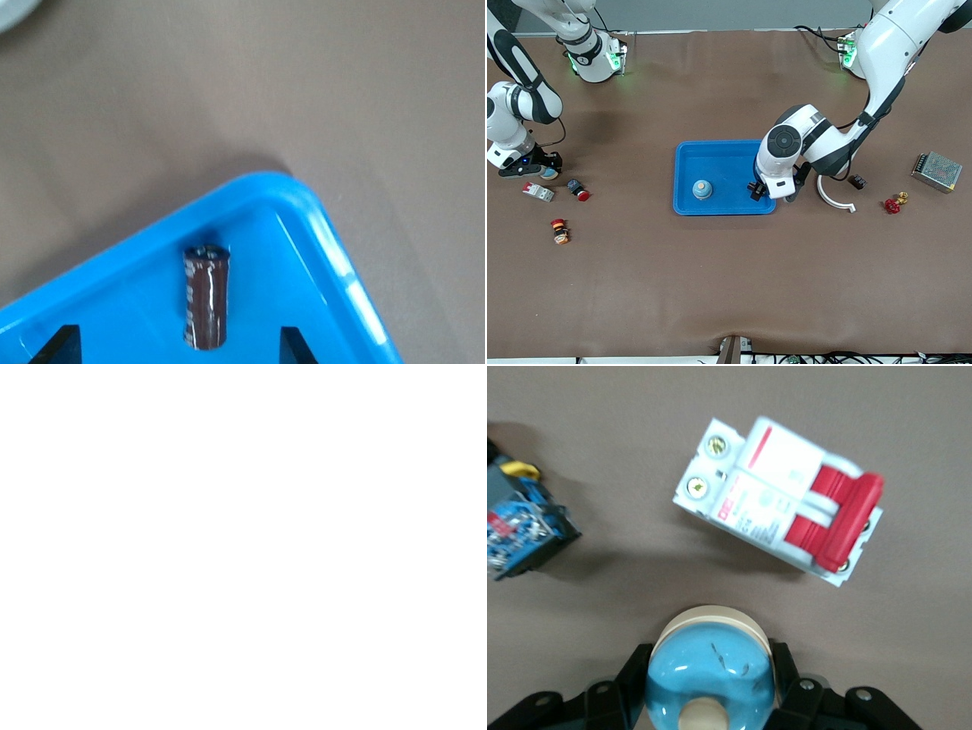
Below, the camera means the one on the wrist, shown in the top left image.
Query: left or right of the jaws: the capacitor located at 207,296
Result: Looks like right.
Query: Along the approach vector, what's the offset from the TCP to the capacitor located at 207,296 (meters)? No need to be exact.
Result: 0.05 m along the approach axis.
